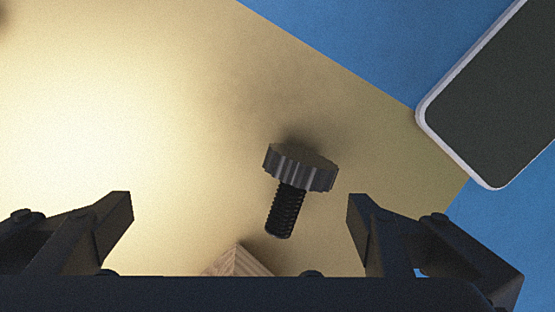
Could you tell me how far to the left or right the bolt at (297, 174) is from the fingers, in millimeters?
Best guess: 22 millimeters right.
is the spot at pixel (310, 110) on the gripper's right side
Yes
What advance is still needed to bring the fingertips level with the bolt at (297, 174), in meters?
Estimated 0.042 meters.
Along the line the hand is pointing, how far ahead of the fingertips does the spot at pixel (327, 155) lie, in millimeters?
Looks like 81 millimeters.
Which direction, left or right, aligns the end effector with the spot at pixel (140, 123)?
Left!
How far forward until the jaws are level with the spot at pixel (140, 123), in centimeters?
The spot at pixel (140, 123): 7.6 centimeters.
